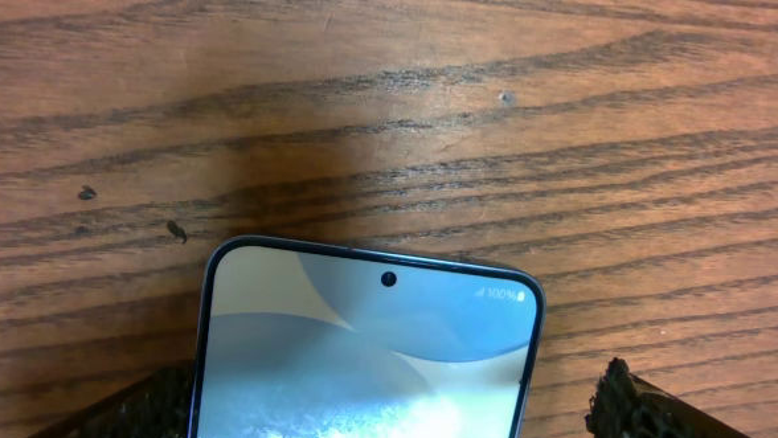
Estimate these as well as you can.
- The distance from the gripper fingertips to the phone at (367, 351) is what?
- Roughly 11 mm.
